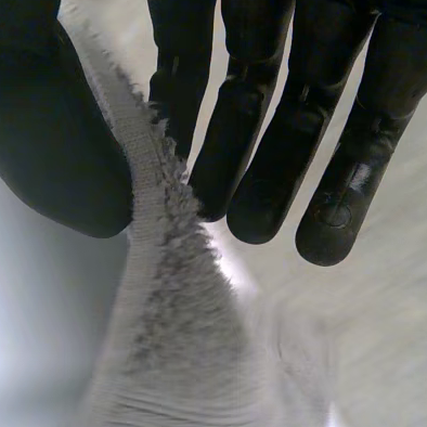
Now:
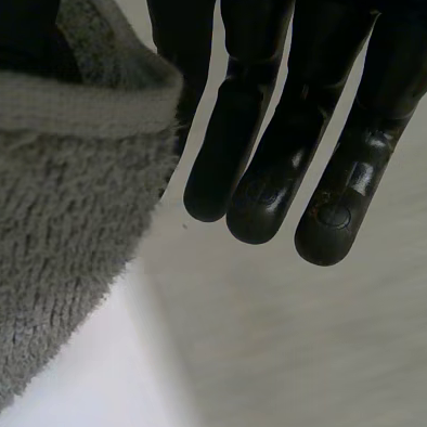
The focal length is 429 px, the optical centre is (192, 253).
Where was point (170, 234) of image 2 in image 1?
[353, 349]
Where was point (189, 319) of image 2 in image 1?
out of view
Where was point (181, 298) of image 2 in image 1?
[382, 419]
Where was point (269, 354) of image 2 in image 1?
out of view
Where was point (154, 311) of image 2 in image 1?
out of view
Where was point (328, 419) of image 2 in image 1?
out of view
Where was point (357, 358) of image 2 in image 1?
out of view
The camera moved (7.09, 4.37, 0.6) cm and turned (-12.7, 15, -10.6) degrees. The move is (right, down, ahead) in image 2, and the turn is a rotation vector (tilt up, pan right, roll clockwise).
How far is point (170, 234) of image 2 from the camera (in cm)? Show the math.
Match in image 1: (353, 349)
Lens distortion: small
With the camera's turn undone = (353, 349) rotated by (12.7, -15, 10.6) degrees = (221, 265)
Parallax in x = 221 − 170 = 51 px
Pixels from centre = 221 − 192 = 29 px
Depth = (focal length × move right − pixels from centre × move ahead) / parallax = (429 × 7.09 − 29 × 0.6) / 51 = (3041.61 − 17.4) / 51 = 3024.21 / 51 = 59.3 cm
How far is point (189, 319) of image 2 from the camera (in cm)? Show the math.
Match in image 1: out of view, so can't triangulate
Depth ≈ 58.6 cm
